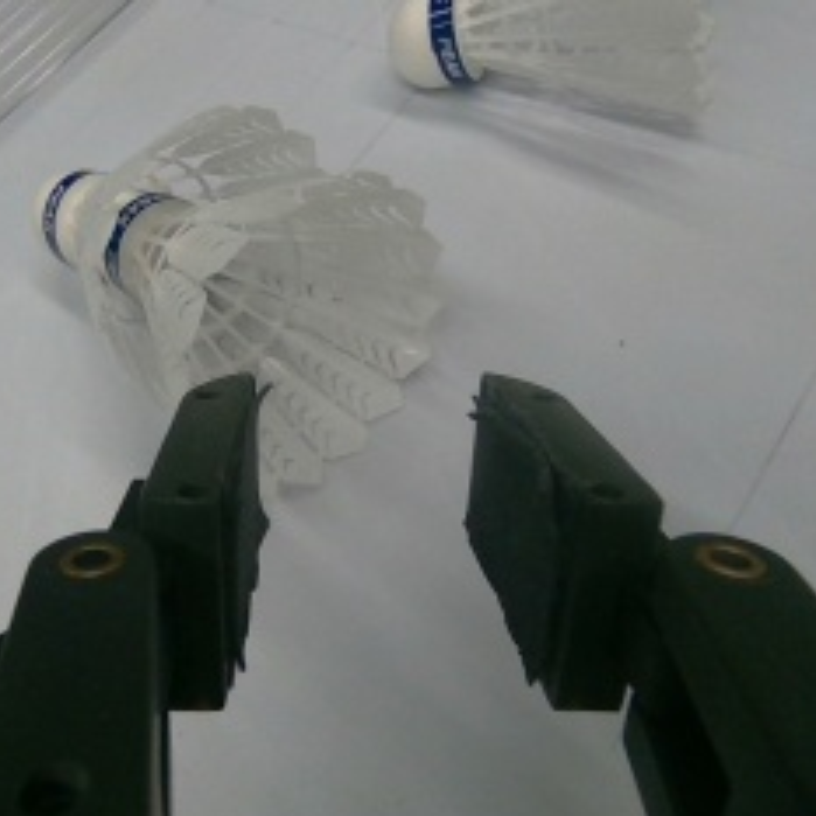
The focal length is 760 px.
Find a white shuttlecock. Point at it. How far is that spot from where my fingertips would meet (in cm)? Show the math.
Where the fingertips would meet: at (366, 478), depth ~ 11.2 cm
White shuttlecock: at (446, 50), depth ~ 19.3 cm
Forward = object depth - fingertip depth = 19.3 - 11.2 = 8.1 cm
Right of the fingertips ~ 2.7 cm
Down from the fingertips ~ -10.3 cm
Straight-line distance = sqrt(forward**2 + right**2 + down**2) = sqrt(8.1**2 + 2.7**2 + (-10.3)**2) = 13.4 cm
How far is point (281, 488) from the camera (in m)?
0.164
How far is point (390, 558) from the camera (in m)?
0.152
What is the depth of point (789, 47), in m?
0.194
